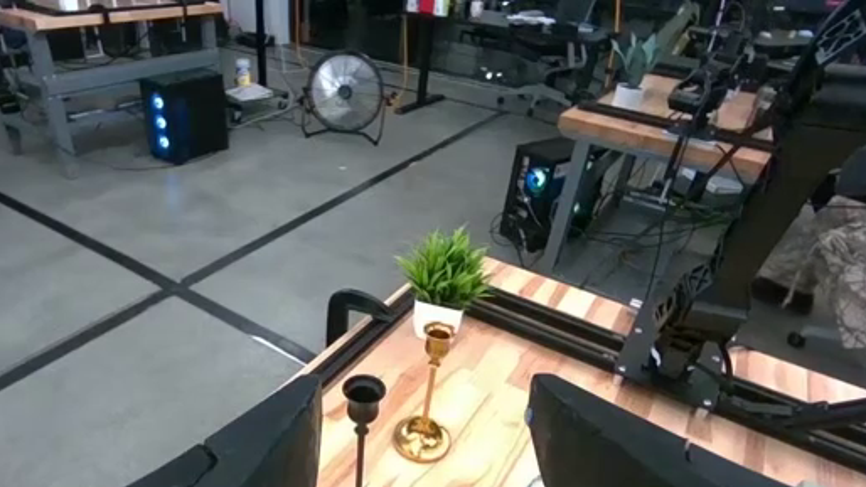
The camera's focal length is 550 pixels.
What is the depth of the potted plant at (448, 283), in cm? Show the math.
Actual size: about 13.9 cm
Edge pixels: (435, 231), (459, 326)
Size in pixels = sqrt((459 - 435)^2 + (326 - 231)^2) = 98 px
Depth = focal length * actual size / size in pixels = 550 * 13.9 / 98 = 78.0 cm
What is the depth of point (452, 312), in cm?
77.6
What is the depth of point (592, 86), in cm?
444.8
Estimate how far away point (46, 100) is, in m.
3.277
